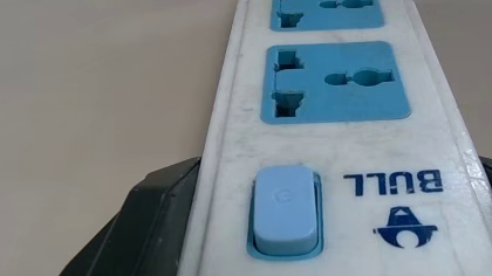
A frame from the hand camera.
Which item needs a wide doorway for the arm to carry it through, the power strip seen at <349, 262> or the pale blue switch seen at <286, 220>? Return JSON.
Answer: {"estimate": "the power strip"}
One person says the pale blue switch seen at <286, 220> is left of the small logo seen at <401, 220> in the camera view; another says right. Which word did the correct person use: left or right? Return JSON.
Answer: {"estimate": "left"}
Going by the picture, should the small logo seen at <401, 220> be shifted left or right to make it more off-centre? Return JSON.
Answer: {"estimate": "right"}
Swinging the camera right or left: which one points it more at the power strip seen at <349, 262>? Return JSON.
Answer: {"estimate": "right"}
When grasped by the same hand, would the power strip seen at <349, 262> stick out less far from the fingers than the pale blue switch seen at <286, 220>? Return JSON.
Answer: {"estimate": "no"}
